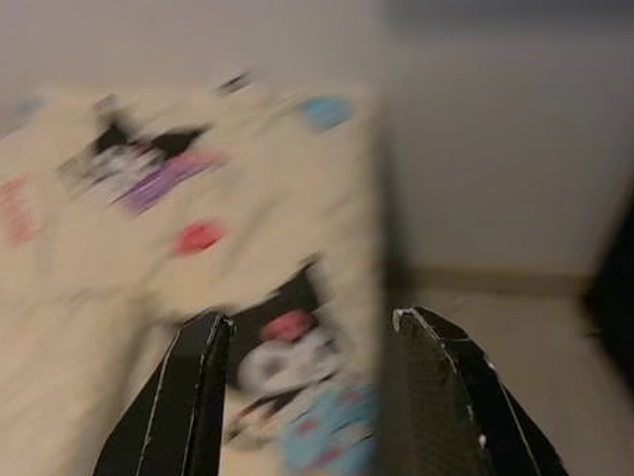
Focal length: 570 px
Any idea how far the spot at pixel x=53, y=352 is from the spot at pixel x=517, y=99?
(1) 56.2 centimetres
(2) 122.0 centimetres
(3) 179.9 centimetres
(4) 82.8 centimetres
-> 4
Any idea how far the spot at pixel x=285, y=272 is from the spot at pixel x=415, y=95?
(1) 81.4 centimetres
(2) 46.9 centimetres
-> 2
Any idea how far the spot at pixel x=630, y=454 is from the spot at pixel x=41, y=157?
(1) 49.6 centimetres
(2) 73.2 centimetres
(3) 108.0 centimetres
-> 3
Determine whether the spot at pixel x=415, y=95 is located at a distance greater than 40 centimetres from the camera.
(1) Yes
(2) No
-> 1
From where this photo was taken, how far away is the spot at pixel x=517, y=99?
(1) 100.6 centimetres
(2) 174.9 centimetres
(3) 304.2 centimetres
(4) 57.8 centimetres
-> 1
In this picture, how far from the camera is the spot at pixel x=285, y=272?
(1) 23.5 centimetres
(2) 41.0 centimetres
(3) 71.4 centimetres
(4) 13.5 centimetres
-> 3
